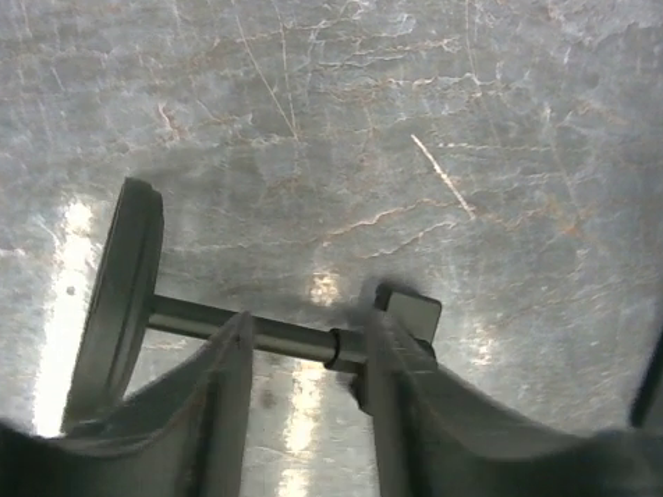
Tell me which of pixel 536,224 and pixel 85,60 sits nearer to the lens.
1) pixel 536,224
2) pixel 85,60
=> 2
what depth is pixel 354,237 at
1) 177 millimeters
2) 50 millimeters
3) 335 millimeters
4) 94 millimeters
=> 3
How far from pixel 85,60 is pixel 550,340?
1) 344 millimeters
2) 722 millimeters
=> 1
